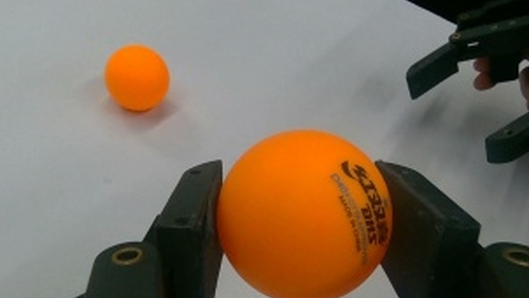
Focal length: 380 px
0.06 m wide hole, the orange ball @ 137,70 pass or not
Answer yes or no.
Yes.

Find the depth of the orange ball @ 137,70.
The depth is 0.229 m.

